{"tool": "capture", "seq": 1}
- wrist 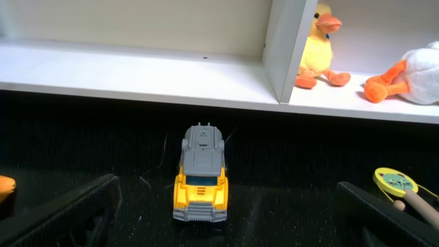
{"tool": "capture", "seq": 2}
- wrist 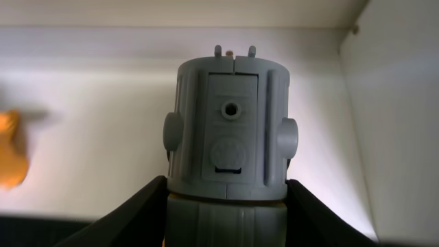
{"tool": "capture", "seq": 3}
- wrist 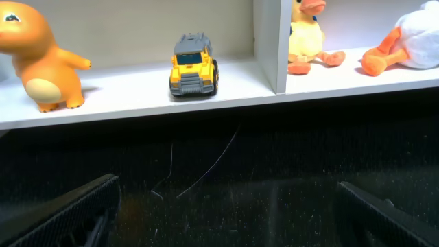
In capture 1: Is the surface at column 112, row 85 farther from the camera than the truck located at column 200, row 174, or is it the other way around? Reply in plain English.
Probably the surface at column 112, row 85.
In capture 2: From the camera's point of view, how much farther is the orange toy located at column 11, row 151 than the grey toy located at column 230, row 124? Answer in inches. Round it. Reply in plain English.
Around 4 in, I think.
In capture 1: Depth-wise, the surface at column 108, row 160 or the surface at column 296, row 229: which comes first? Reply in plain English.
The nearer one is the surface at column 296, row 229.
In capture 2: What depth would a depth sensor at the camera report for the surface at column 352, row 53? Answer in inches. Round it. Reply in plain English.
It's 8 in away.
